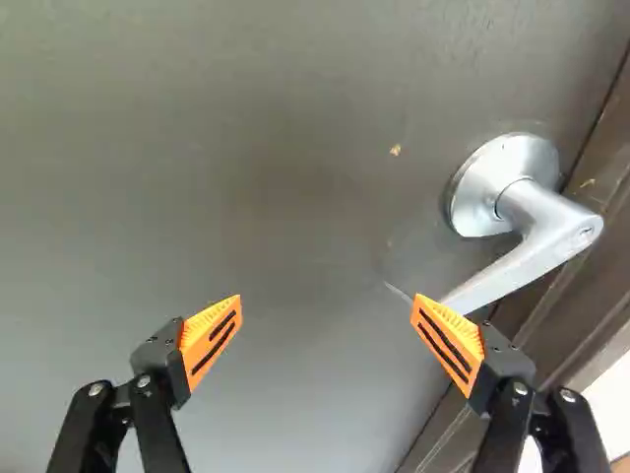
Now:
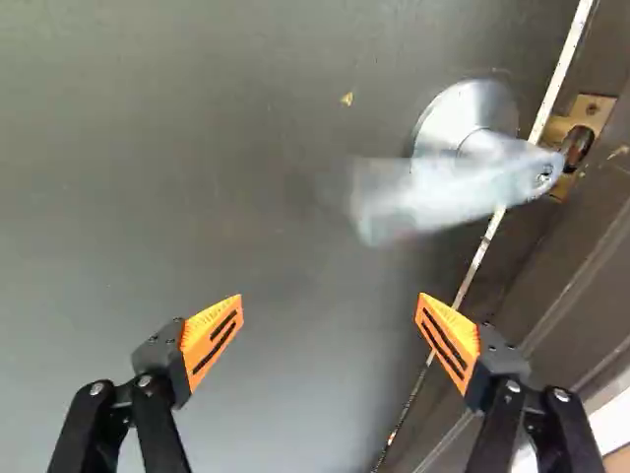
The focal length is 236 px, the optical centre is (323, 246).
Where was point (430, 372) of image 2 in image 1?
hidden
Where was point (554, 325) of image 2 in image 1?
[543, 318]
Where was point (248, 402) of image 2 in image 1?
[284, 380]
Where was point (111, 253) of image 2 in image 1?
[203, 252]
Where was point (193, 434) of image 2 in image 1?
[235, 407]
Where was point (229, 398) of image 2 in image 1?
[270, 375]
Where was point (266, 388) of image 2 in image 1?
[300, 368]
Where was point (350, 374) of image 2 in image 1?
[370, 359]
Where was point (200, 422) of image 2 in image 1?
[243, 396]
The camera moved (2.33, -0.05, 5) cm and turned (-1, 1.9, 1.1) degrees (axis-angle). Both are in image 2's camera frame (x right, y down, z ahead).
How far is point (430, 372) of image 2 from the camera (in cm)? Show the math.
Same point in image 1: hidden, so can't triangulate
Estimated depth: about 29.3 cm
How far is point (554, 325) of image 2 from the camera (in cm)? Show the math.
Same point in image 1: (543, 318)
Lens distortion: too large to triangulate
Estimated depth: about 18.3 cm
